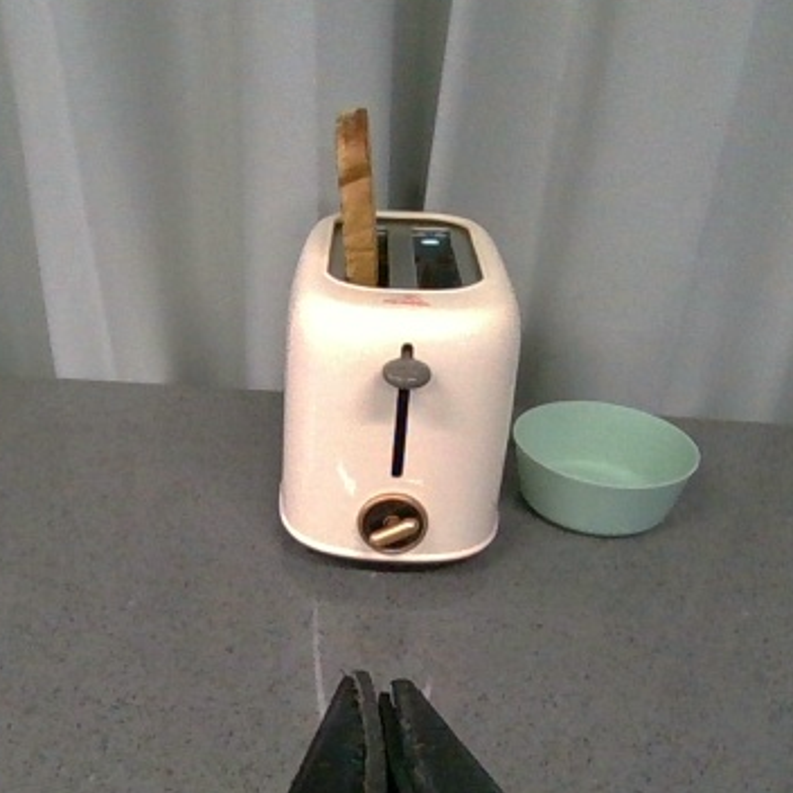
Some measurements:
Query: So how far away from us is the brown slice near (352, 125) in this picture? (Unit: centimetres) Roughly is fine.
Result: ~50 cm
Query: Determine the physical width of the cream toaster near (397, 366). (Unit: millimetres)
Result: ~123 mm
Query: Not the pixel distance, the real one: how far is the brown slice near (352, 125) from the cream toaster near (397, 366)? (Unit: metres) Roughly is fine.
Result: ~0.16 m
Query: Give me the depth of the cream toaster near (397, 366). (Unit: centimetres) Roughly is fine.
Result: ~45 cm
